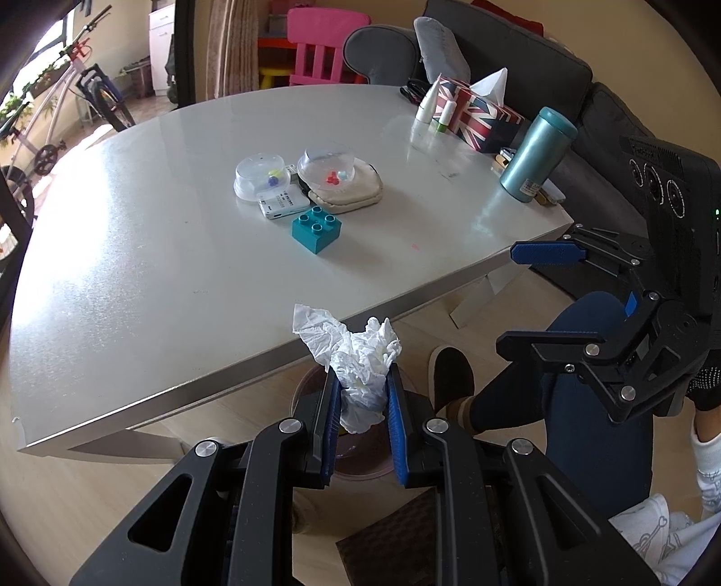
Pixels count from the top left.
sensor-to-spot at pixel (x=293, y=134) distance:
33 cm
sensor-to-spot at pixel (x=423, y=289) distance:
25 cm
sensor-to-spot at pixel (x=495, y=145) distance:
42 cm
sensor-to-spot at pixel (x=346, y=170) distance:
27 cm
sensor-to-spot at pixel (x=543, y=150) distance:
28 cm
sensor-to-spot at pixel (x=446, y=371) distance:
66 cm
